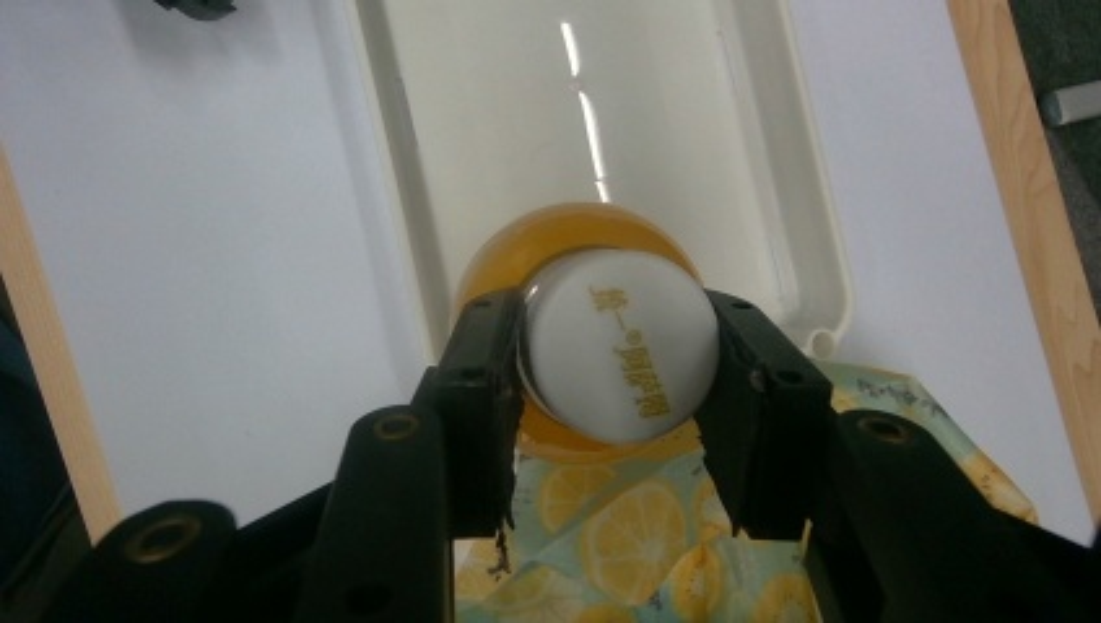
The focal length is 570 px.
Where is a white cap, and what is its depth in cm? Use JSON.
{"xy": [621, 328], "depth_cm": 9.3}
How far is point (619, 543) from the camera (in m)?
0.200
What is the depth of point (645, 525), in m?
0.204
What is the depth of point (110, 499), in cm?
24.7
